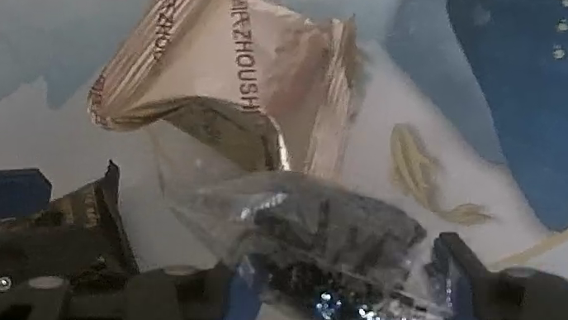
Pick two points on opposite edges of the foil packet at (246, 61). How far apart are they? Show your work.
Actual size ≈ 8.7 cm
Edges: (136, 27), (350, 94)
Apparent size = sqrt((350 - 136)^2 + (94 - 27)^2) = 224 px
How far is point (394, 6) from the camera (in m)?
0.271
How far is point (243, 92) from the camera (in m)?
0.210
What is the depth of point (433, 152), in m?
0.236
